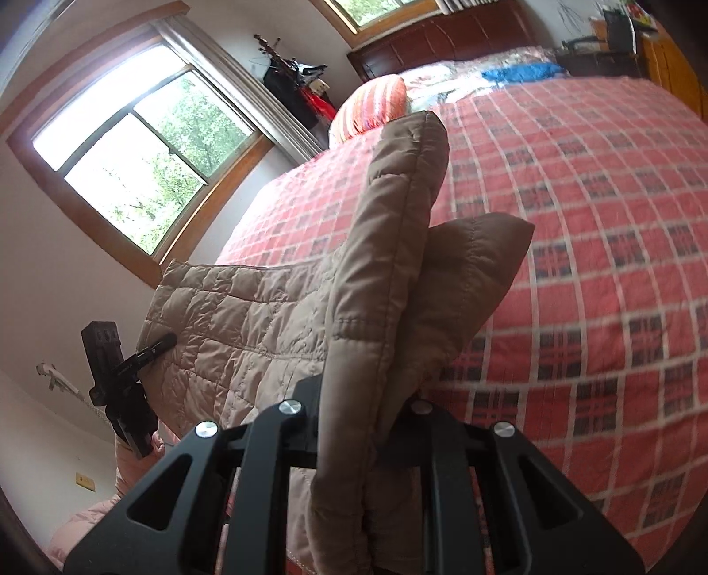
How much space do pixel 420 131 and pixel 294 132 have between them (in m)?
2.121

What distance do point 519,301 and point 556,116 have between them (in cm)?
37.5

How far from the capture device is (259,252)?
631 mm

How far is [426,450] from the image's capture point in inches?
2.48

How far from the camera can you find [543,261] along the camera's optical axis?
0.217 m

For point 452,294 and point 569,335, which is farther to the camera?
point 569,335

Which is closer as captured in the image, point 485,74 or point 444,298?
point 444,298

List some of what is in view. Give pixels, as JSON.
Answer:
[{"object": "jacket", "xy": [248, 319]}, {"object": "bed cover", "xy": [598, 221]}]

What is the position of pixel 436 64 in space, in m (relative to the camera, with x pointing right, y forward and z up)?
(0.671, 1.582, 1.851)

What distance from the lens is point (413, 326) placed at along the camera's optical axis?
9.6 centimetres

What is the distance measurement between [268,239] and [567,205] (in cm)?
61.6

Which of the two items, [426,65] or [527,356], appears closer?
[527,356]

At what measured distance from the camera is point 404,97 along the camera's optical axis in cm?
128.1

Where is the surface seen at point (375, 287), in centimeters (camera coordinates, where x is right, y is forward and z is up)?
(0.6, 8.0, 0.0)

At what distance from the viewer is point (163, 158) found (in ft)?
4.180

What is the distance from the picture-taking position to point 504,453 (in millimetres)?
54

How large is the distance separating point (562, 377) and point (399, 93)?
1.629 m

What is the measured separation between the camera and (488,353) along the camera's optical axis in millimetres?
210
